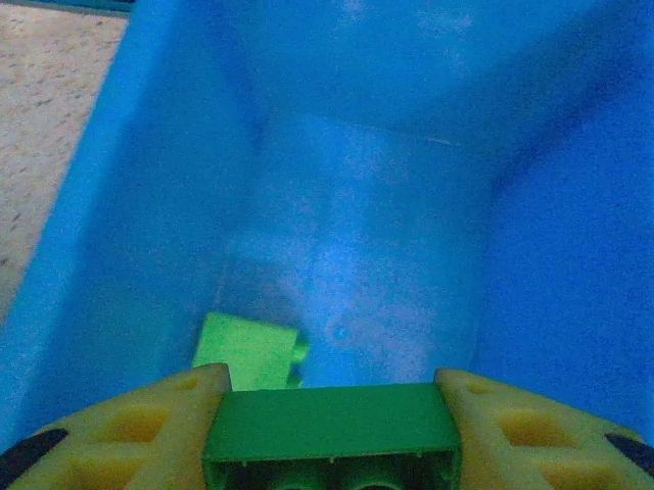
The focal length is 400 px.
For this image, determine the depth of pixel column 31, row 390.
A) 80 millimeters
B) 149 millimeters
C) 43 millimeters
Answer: A) 80 millimeters
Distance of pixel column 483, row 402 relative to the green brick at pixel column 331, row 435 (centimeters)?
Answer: 2.8 centimeters
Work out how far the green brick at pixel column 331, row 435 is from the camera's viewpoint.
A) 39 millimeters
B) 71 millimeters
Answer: B) 71 millimeters
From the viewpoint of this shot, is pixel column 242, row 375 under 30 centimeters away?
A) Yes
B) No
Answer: A) Yes
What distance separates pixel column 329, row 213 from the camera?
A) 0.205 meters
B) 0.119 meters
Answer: A) 0.205 meters
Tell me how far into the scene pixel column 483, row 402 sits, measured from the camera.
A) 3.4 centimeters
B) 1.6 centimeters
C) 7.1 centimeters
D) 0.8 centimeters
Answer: C) 7.1 centimeters
